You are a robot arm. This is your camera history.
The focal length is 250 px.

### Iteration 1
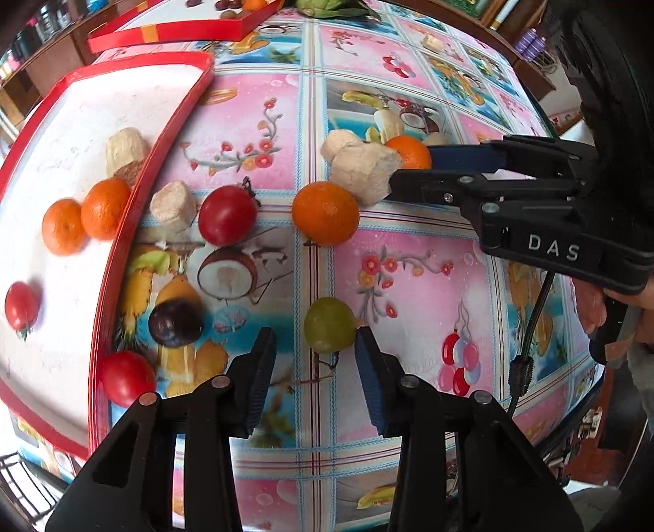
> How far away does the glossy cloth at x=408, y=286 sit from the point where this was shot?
~14.7 cm
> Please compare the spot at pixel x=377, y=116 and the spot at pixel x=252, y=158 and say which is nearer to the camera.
The spot at pixel x=252, y=158
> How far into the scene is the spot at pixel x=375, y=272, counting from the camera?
~14.6 cm

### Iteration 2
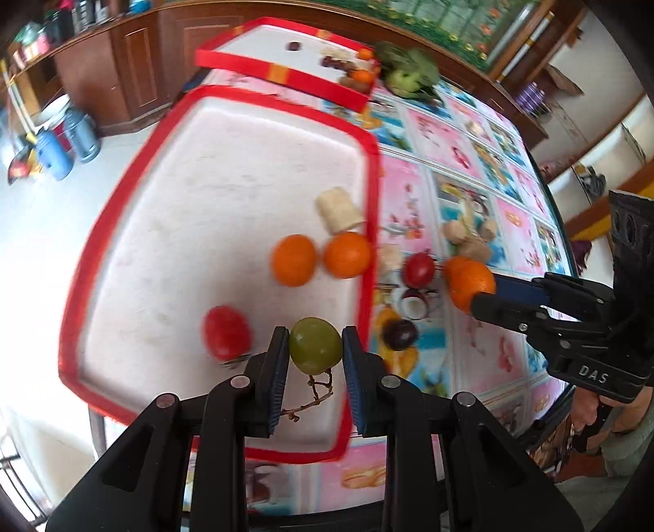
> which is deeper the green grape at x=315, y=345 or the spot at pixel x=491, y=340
The spot at pixel x=491, y=340
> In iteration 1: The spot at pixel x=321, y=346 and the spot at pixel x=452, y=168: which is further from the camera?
The spot at pixel x=452, y=168
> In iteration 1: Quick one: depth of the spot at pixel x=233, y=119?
~15.6 cm
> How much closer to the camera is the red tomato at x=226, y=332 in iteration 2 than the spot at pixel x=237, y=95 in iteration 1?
2.6 cm
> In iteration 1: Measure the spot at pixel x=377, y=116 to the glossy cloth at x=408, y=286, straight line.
~14.1 cm
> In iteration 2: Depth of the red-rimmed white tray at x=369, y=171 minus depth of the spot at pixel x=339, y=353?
~12.6 cm
